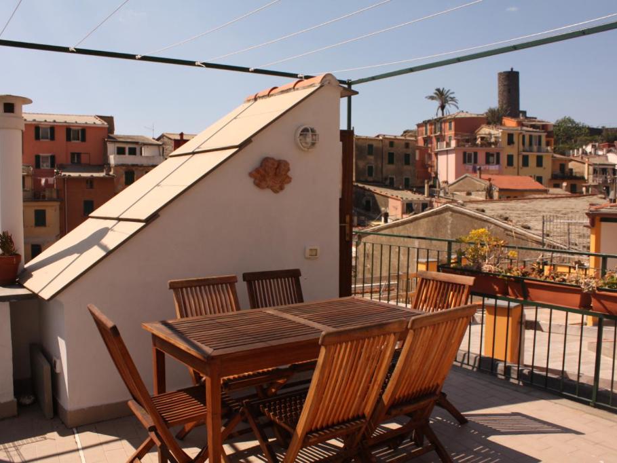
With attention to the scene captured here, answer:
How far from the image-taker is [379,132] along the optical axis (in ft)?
198

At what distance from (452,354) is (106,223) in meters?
3.32

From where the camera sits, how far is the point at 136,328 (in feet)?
14.9

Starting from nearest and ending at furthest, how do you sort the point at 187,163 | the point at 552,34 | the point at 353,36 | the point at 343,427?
the point at 343,427
the point at 552,34
the point at 187,163
the point at 353,36

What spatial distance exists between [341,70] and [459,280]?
305cm

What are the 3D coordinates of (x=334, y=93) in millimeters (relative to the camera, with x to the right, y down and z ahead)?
(256, -1374, 5624)

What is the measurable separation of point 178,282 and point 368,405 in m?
1.86

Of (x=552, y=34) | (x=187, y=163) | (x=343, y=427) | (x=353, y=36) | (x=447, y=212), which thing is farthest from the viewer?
(x=447, y=212)

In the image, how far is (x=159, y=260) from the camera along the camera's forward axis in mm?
4622

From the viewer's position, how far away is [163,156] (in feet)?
139

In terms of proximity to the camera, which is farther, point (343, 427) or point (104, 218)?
point (104, 218)

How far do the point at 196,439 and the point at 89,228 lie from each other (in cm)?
247

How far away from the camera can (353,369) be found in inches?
119

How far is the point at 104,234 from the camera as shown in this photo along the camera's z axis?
16.0 feet

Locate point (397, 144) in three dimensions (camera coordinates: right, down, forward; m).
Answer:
(9.17, -9.00, 58.37)

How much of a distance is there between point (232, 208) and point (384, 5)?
3.00 metres

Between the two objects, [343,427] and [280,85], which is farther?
[280,85]

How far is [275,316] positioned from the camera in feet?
13.7

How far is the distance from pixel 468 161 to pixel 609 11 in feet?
184

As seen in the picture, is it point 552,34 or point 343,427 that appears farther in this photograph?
point 552,34

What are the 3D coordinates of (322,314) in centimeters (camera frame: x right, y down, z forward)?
(11, 63, 426)

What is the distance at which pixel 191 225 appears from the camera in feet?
15.7

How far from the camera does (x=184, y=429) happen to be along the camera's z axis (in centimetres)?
400
